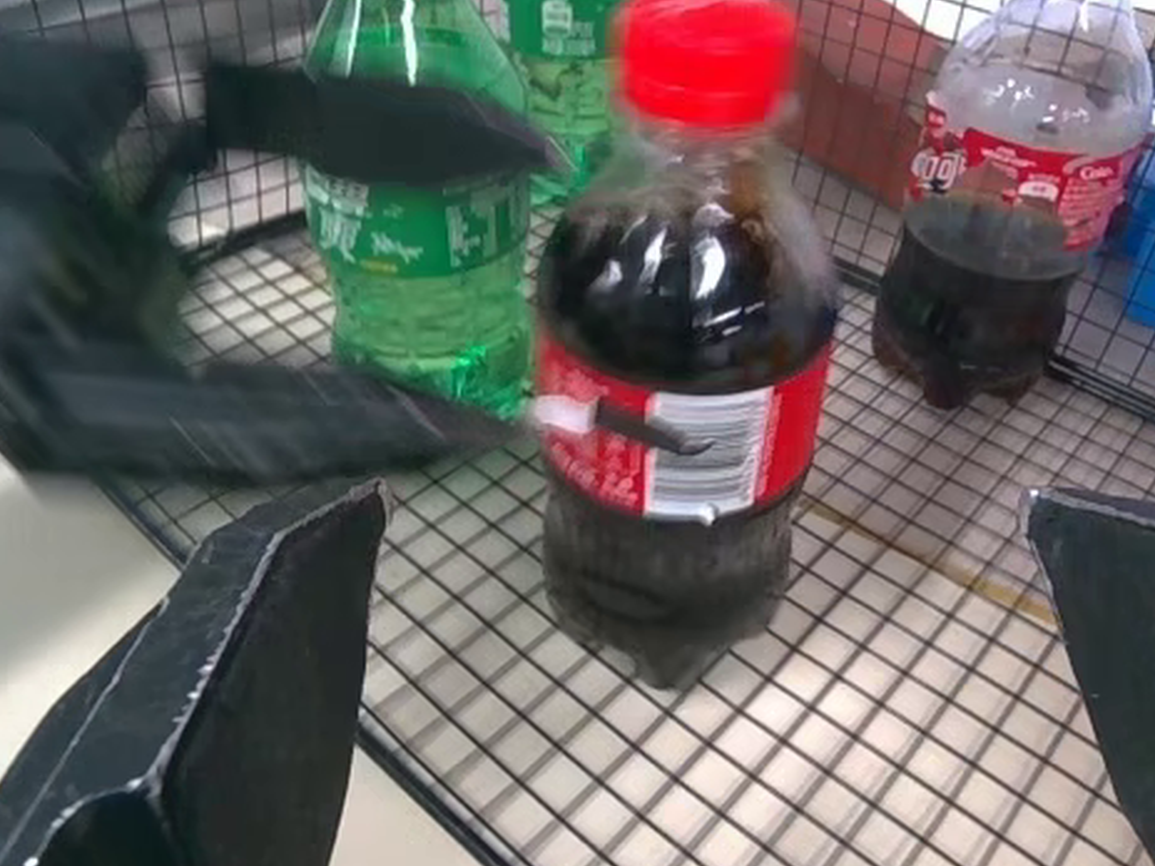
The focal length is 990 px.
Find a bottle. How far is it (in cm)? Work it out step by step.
Location: (1039, 100)
Edge pixels: (928, 102), (1125, 181)
Apparent span = √((1125 − 928)² + (181 − 102)²) = 212 px
Real span ≈ 6.5 cm
Distance = focal length × real span ÷ apparent span = 990 × 6.5 ÷ 212 = 30.4 cm
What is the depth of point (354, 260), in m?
0.27
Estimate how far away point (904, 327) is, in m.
0.34
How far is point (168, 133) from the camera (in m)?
0.20
